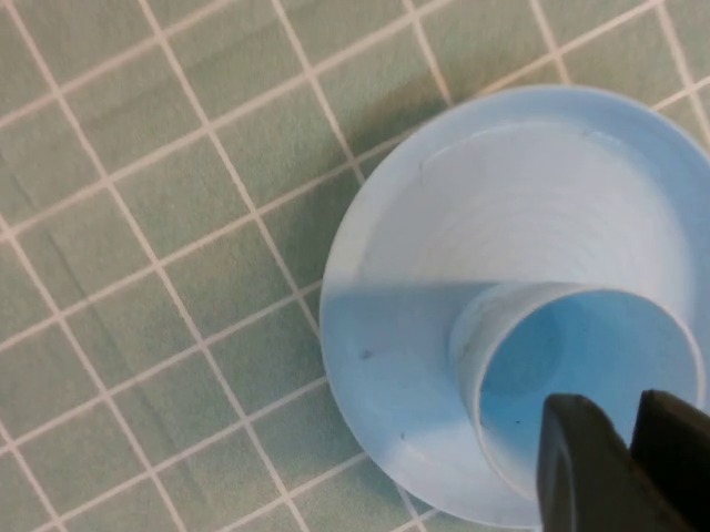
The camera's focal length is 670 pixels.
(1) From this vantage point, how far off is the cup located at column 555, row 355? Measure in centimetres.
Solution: 29.7
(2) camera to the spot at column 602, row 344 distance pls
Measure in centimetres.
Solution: 27.7
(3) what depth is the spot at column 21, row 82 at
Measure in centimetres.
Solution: 27.5
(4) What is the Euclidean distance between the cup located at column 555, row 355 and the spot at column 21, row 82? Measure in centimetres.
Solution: 25.0
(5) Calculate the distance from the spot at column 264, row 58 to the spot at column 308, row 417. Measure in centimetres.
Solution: 15.5
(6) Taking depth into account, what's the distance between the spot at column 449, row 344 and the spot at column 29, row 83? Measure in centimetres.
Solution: 20.5
